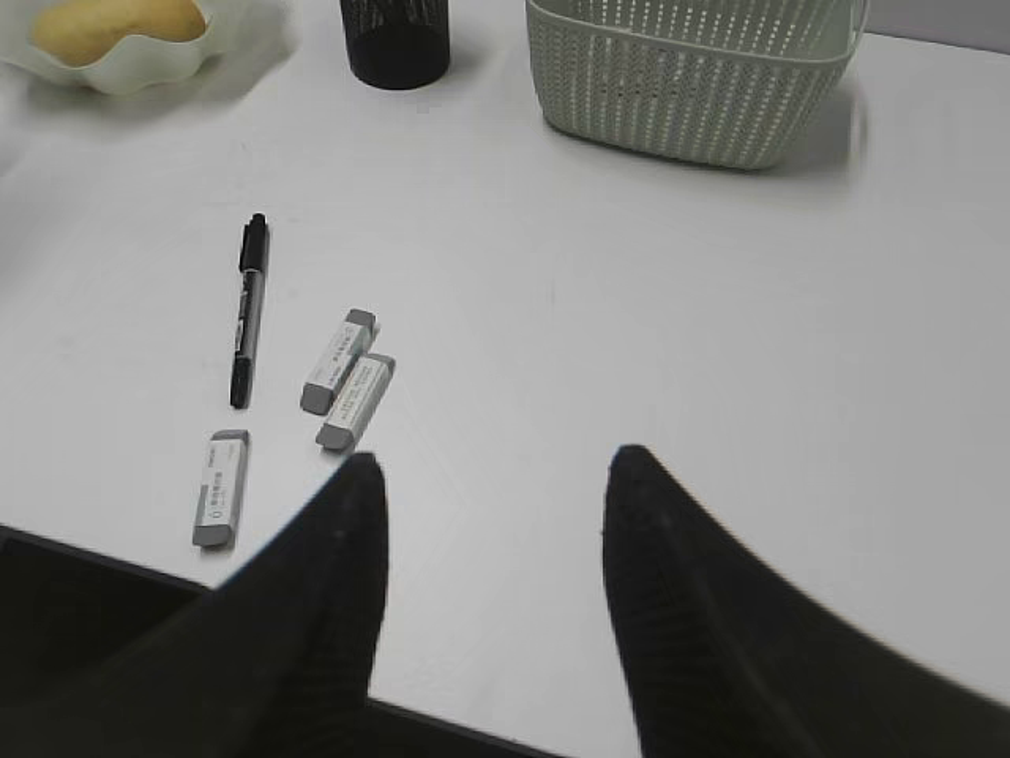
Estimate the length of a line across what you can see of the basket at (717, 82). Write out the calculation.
Actual span ≈ 17.4 cm
Edge pixels: (535, 84), (834, 84)
Span in pixels = 834 - 535 = 299 px
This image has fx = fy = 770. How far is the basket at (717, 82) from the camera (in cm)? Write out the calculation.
Distance from the camera = focal length · actual span / span in pixels = 770 · 17.4 / 299 = 44.8 cm
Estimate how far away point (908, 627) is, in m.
0.316
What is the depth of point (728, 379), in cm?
39.0
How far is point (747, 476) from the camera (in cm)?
35.8
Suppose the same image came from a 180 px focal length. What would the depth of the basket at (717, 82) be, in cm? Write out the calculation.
Distance from the camera = focal length · actual span / span in pixels = 180 · 17.4 / 299 = 10.5 cm
